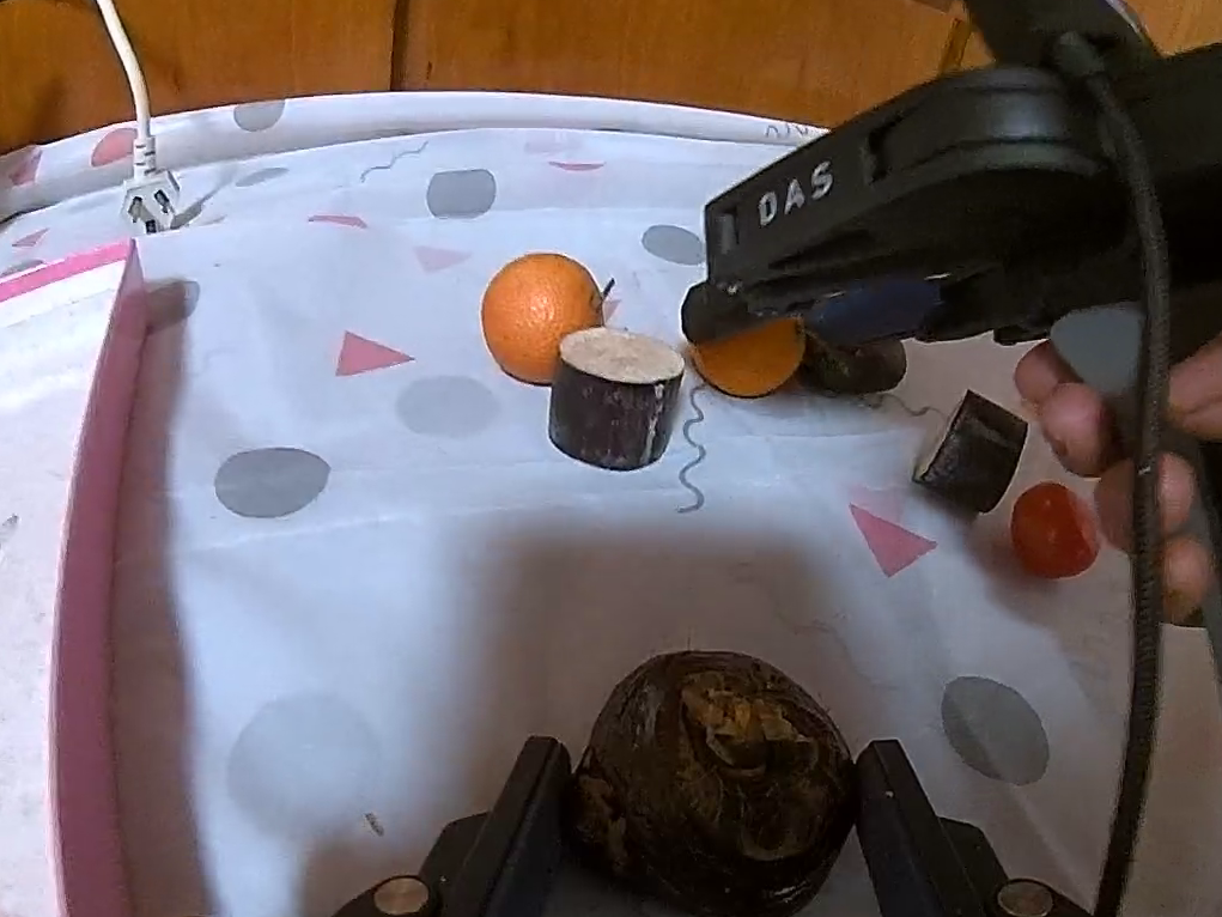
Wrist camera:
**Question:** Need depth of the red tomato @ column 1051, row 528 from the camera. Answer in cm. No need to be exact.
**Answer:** ~20cm.

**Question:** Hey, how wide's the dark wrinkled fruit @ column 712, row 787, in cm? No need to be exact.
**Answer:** ~4cm.

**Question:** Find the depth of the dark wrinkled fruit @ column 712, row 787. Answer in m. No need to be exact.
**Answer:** ~0.10m.

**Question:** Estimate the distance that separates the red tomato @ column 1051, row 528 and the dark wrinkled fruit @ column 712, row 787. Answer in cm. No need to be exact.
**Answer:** ~14cm.

